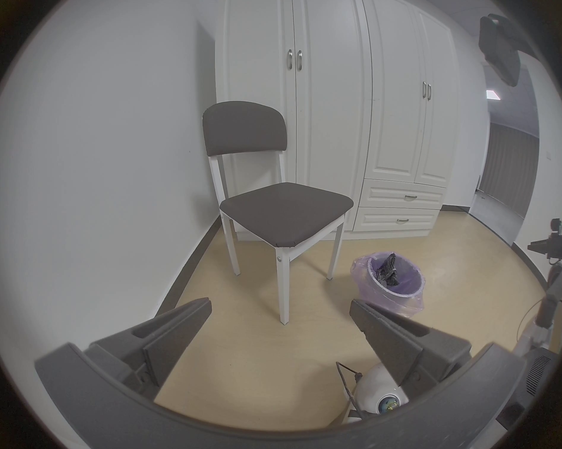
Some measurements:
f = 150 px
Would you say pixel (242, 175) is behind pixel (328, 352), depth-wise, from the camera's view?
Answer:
Yes
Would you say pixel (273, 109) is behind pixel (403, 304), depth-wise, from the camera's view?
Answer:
Yes
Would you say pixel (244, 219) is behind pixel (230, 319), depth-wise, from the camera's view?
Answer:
No
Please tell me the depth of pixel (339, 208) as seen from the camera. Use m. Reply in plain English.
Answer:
Around 0.472 meters.
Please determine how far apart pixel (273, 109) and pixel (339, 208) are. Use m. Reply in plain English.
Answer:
Just about 0.527 meters.
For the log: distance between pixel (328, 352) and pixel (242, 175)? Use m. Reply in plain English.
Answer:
About 0.922 meters apart.
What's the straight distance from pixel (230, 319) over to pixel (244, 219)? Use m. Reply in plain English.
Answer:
Roughly 0.458 meters in a straight line.
